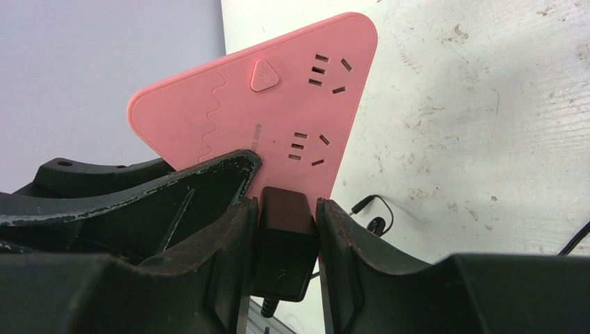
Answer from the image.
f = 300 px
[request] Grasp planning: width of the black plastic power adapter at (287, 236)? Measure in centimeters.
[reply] 2.6 cm
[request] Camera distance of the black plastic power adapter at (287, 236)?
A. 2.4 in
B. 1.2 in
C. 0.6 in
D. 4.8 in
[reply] D. 4.8 in
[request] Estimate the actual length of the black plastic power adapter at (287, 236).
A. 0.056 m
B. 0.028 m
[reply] A. 0.056 m
